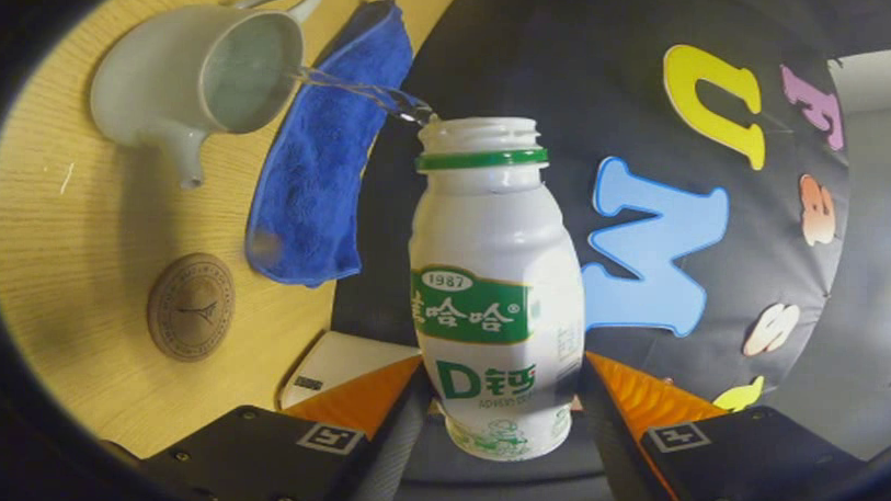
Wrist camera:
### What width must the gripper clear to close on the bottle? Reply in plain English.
From the image, the width of the bottle is estimated at 5.6 centimetres.

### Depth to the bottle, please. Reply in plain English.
From the lens, the bottle is about 9.3 centimetres away.

